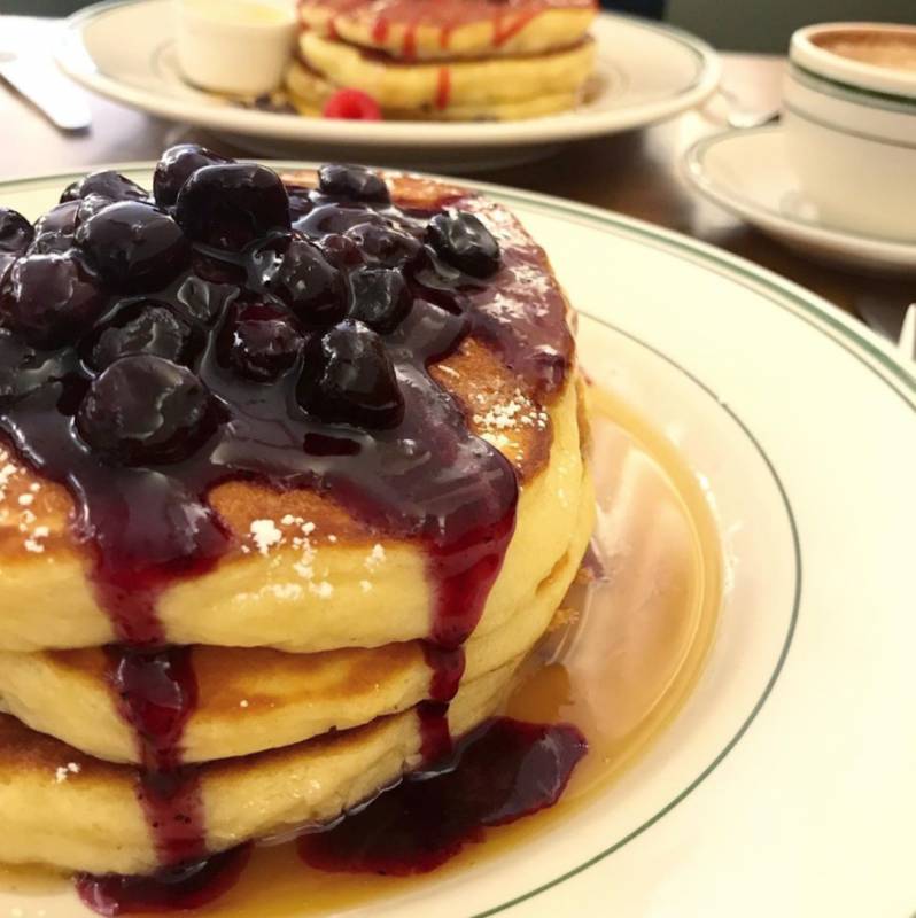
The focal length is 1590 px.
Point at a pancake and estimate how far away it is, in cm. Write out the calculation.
Position in the image: (449, 77)
Opposite edges: (293, 79), (584, 79)
Apparent span = 584 - 293 = 291 px
True span ≈ 11.8 cm
Distance from the camera = focal length · true span / apparent span = 1590 · 11.8 / 291 = 64.5 cm
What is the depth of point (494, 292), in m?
0.368
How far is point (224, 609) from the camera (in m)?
0.298
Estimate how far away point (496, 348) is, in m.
0.354
